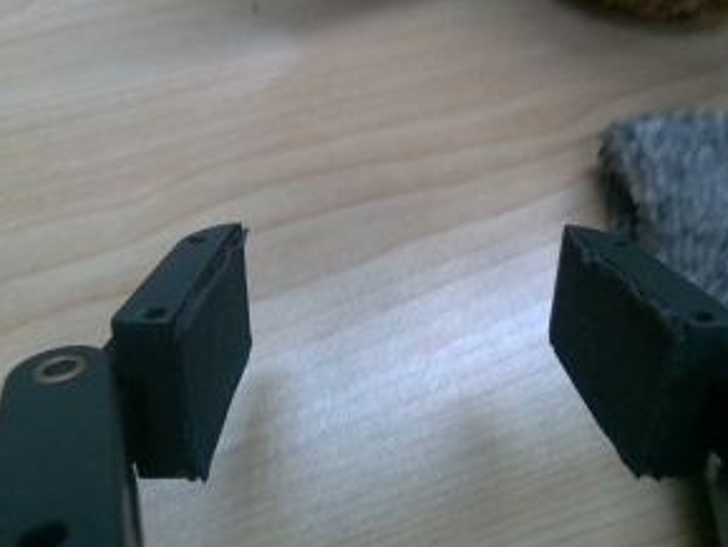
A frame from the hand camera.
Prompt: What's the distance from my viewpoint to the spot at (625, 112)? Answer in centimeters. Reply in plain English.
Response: The z-distance from the camera to the spot at (625, 112) is 18.1 cm.

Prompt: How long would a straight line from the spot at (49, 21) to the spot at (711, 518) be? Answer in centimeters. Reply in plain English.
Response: The straight-line distance between the spot at (49, 21) and the spot at (711, 518) is 24.0 cm.

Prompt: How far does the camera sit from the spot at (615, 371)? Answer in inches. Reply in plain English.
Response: In camera coordinates, the spot at (615, 371) has a depth of 3.4 in.

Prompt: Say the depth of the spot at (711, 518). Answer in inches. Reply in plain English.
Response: In camera coordinates, the spot at (711, 518) has a depth of 4.7 in.

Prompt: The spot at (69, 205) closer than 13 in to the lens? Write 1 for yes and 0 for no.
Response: 1

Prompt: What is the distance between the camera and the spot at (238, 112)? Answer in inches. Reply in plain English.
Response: The range from the camera to the spot at (238, 112) is 6.7 in.

